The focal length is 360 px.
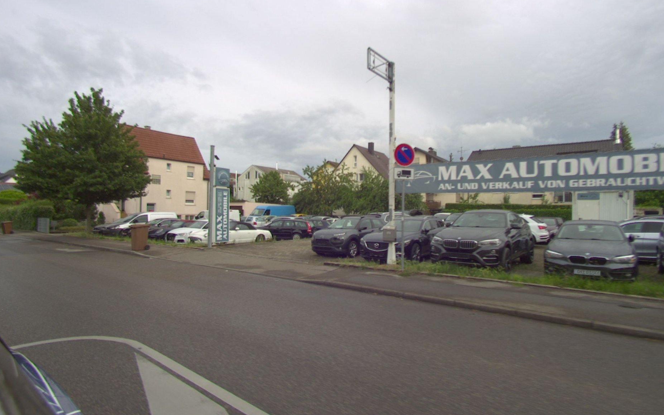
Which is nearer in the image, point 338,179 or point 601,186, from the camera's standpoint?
point 601,186

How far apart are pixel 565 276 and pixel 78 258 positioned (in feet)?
49.8

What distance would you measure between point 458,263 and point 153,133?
132ft

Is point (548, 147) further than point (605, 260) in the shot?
Yes

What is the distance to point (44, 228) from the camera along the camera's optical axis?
87.4 feet

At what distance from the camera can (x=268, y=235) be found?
2003 cm

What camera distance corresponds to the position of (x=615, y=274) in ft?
24.2

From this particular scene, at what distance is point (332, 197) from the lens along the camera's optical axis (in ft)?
119

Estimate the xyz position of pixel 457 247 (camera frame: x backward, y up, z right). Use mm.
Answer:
(-9187, -1004, 3213)

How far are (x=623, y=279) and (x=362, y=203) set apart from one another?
26.7m

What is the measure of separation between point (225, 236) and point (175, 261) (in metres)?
4.23

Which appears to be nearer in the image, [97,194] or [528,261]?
[528,261]

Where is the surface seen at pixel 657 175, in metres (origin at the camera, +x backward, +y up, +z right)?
(-7.07, 0.62, 6.37)

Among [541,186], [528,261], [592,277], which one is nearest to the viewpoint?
[592,277]

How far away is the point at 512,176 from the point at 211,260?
976cm

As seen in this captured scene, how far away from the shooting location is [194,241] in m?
17.0

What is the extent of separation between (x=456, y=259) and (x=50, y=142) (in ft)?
83.7

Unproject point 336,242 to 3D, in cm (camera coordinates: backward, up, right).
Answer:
(-1266, -121, 15)

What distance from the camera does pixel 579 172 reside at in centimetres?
778

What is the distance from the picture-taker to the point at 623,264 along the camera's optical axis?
733 cm

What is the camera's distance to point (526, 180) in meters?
8.40

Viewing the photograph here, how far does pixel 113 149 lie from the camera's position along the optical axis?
70.6ft

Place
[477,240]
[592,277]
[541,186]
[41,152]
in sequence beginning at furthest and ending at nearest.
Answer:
1. [41,152]
2. [477,240]
3. [541,186]
4. [592,277]
